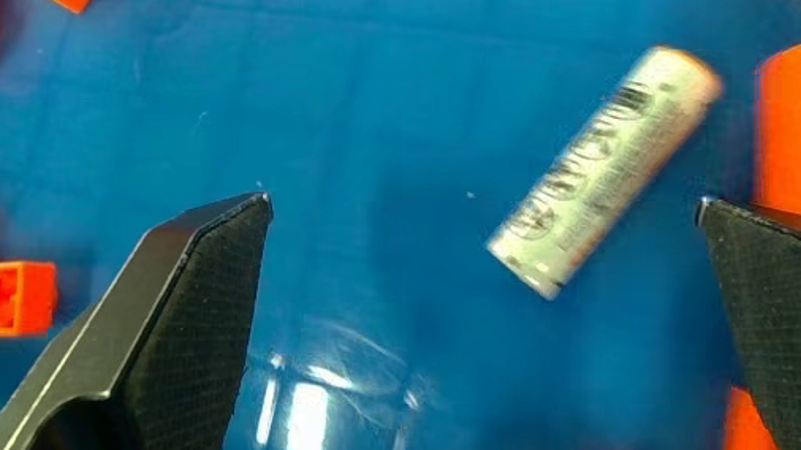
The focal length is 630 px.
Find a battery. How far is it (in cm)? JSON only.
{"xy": [660, 103], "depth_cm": 11.2}
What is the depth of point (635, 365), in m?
0.12
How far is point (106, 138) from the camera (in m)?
0.16
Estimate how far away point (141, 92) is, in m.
0.16
